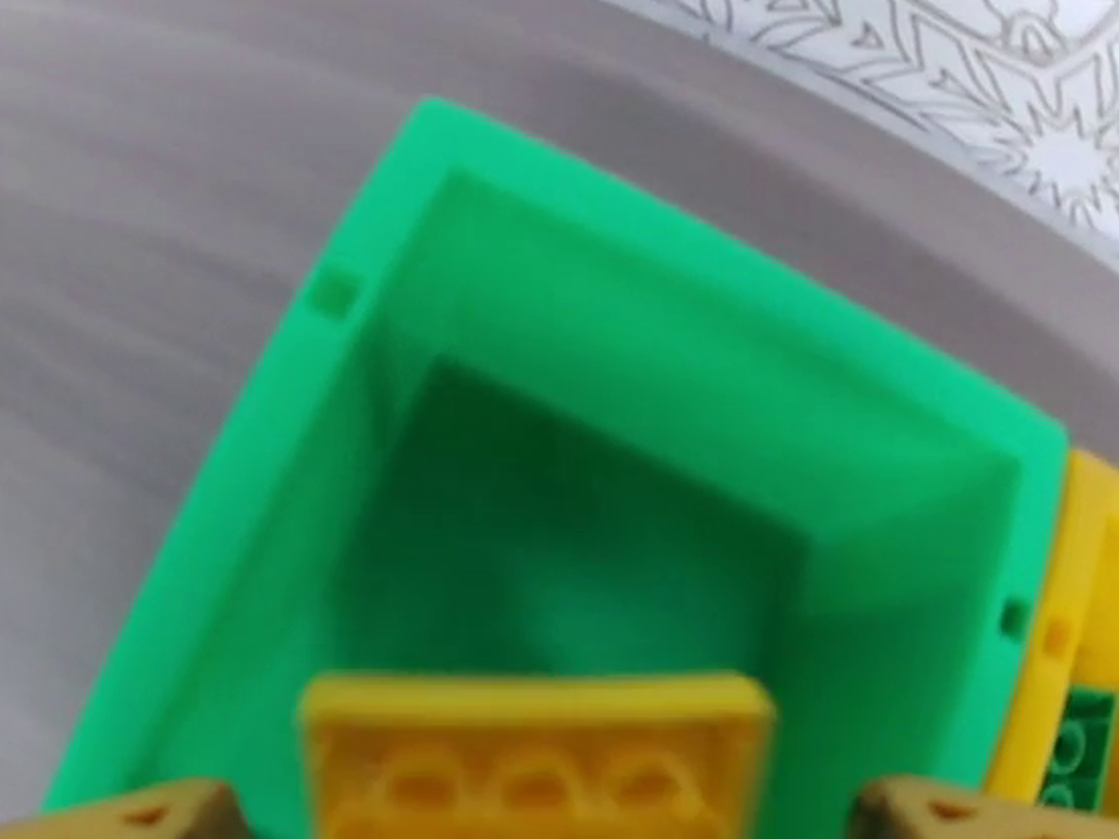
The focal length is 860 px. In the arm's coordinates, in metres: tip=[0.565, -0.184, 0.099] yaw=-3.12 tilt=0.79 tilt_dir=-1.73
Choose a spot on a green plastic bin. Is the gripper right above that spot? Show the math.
Green plastic bin: at (544, 430)
Going straight down, the gripper lands at: (530, 819)
Offset right in the image ≈ 0.016 m
Offset up in the image ≈ 0.073 m
Image right, in the arm's axes = (cos(yaw), sin(yaw)) = (cos(-3.12), sin(-3.12)) = (-1.000, -0.022)
Image up, in the arm's axes = (-sin(yaw), cos(yaw)) = (0.022, -1.000)
Move = offset right × image right + offset up × image up = 0.016 × (-1.000, -0.022) + 0.073 × (0.022, -1.000) = (-0.014, -0.073) m
Target = tip + move = (0.565, -0.184) + (-0.014, -0.073) = (0.551, -0.257) m
Length of the move = √((-0.014)² + (-0.073)²) = 0.074 m
Lined up (within 0.02 m)? 0.074 ≥ 0.02, so no
